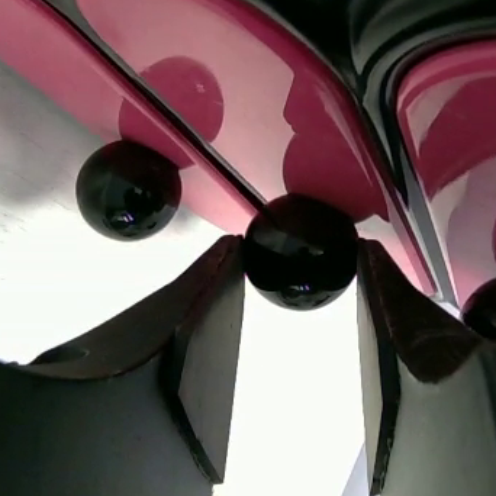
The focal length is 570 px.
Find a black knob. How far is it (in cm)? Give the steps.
Position in the image: (126, 187)
Edge pixels: (82, 170), (173, 215)
Size in the image = sqrt((173 - 82)**2 + (215 - 170)**2) = 102 px
True size ~ 2.9 cm
Distance from the camera = focal length * true size / size in the image = 570 * 2.9 / 102 = 16.2 cm
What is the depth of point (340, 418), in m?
0.62
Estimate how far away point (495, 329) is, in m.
0.12
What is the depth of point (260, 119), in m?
0.11
